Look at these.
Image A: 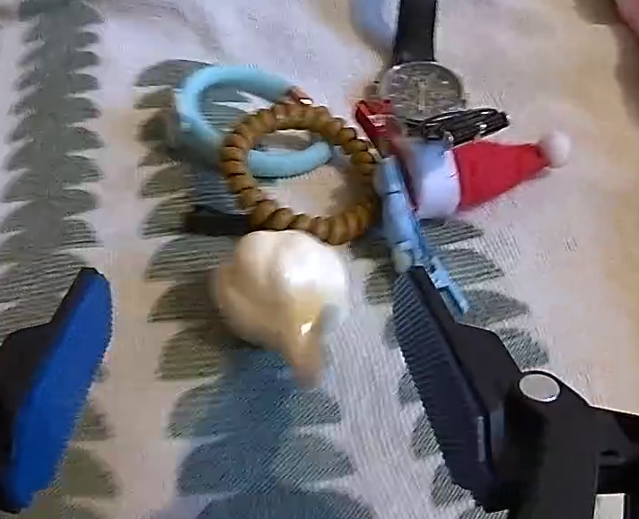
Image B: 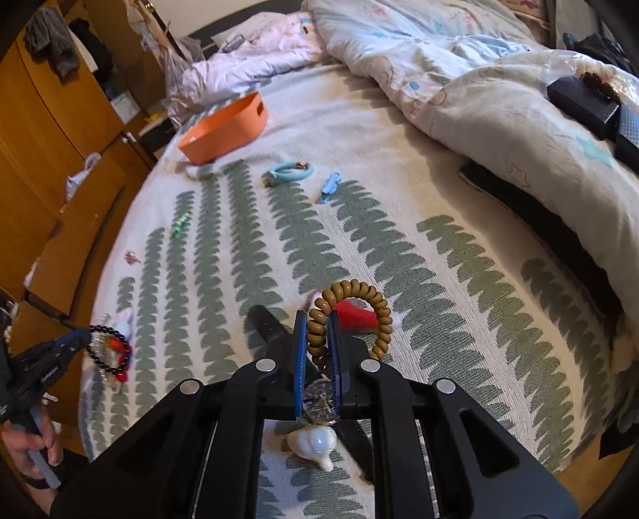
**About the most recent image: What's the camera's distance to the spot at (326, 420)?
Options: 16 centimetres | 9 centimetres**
16 centimetres

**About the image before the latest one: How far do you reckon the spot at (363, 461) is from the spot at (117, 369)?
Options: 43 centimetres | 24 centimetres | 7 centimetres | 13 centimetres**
7 centimetres

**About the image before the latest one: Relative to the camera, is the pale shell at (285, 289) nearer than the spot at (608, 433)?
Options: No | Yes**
No

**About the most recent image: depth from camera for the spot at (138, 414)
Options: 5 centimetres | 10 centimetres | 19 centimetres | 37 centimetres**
19 centimetres

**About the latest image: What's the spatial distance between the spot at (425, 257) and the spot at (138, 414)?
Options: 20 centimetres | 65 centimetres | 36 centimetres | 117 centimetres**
36 centimetres

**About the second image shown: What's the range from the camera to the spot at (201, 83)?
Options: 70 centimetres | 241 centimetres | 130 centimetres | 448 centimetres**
70 centimetres

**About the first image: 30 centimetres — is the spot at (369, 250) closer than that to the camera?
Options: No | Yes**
Yes

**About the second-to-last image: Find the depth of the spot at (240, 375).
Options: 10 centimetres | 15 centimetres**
15 centimetres

